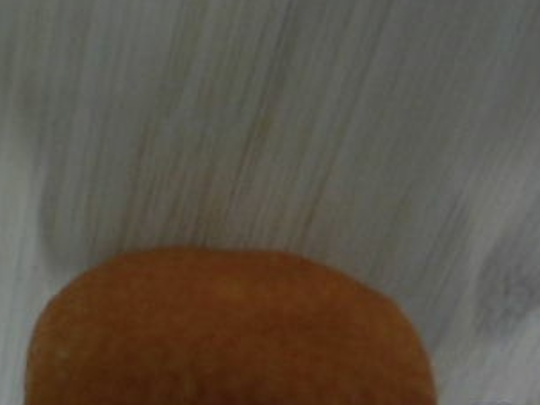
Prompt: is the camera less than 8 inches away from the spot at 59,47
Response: yes

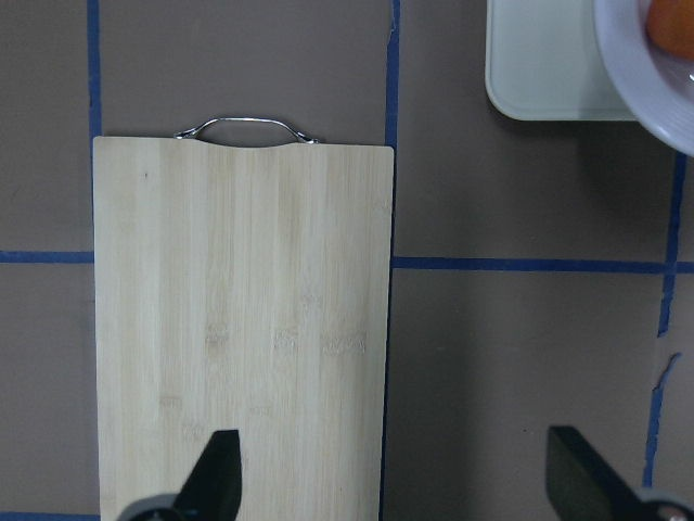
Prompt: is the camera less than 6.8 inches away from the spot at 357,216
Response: no

